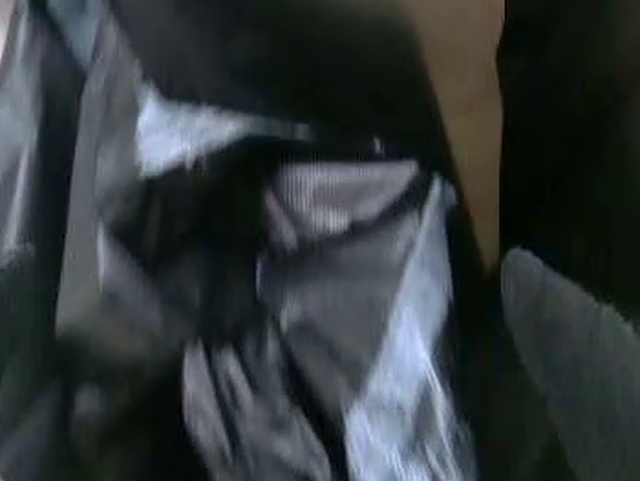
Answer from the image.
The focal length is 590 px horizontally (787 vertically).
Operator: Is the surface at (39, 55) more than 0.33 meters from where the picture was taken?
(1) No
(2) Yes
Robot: (1) No
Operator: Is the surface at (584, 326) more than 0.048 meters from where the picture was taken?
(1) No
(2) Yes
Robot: (2) Yes
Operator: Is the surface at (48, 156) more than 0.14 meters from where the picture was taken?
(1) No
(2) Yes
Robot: (2) Yes
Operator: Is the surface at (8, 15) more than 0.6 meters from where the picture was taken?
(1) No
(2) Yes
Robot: (1) No
